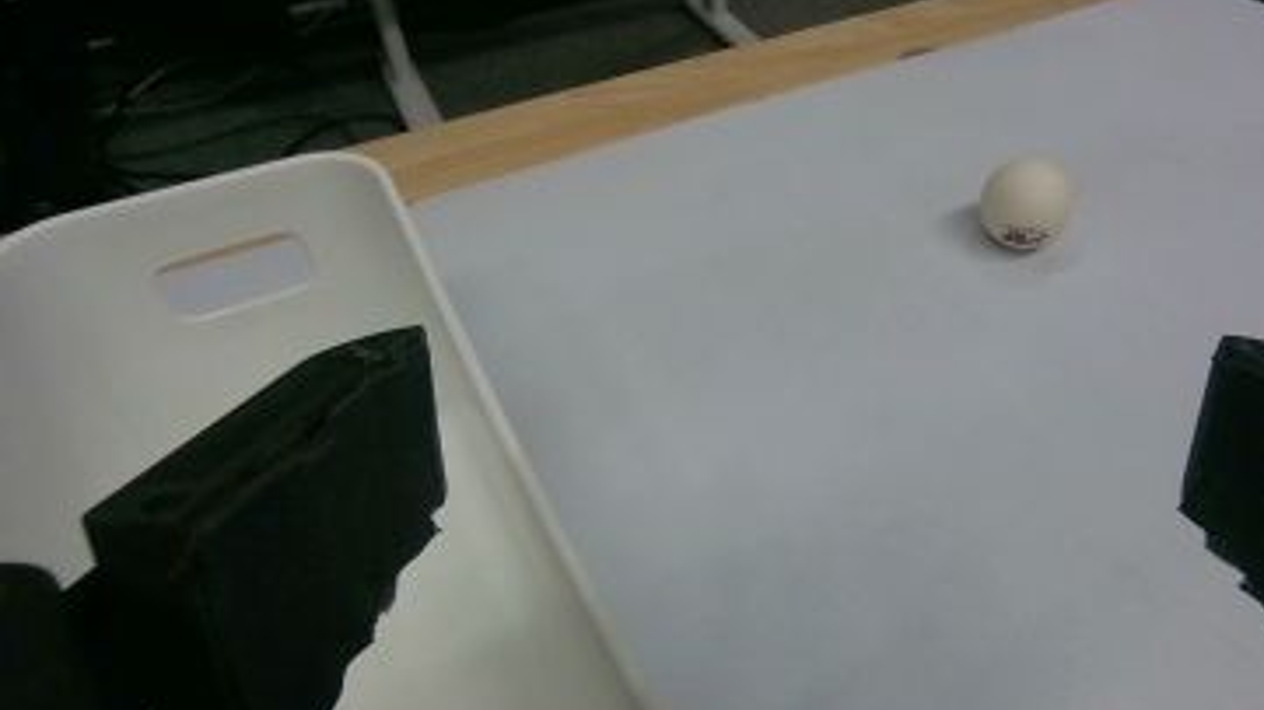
A gripper closing on the ball needs an opening of about 3.8 cm.
From where the picture was taken, the bin is about 32.2 cm away.
The ball has a depth from the camera of 32.9 cm.
